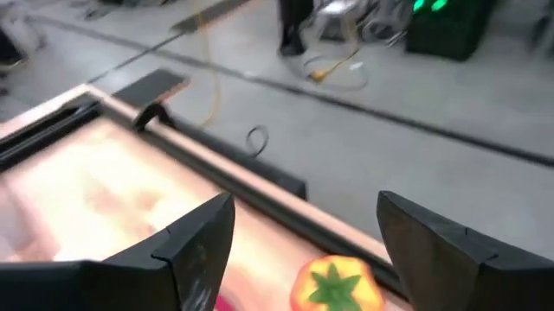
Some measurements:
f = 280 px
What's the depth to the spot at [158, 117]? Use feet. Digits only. 1.7
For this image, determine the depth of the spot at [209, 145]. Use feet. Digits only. 1.6
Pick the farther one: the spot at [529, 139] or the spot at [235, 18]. spot at [235, 18]
